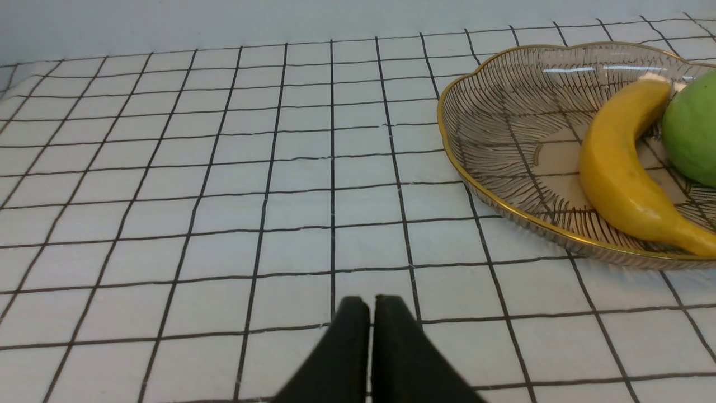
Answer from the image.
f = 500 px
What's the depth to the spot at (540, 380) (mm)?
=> Roughly 242mm.
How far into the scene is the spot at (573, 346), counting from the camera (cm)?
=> Roughly 25.4cm.
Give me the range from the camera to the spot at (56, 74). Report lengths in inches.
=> I'd estimate 19.6in.
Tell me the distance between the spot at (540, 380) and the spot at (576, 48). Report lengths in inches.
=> It comes to 11.4in.
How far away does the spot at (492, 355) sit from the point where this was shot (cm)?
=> 25.2cm or so.
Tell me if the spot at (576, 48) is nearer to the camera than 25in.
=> Yes.
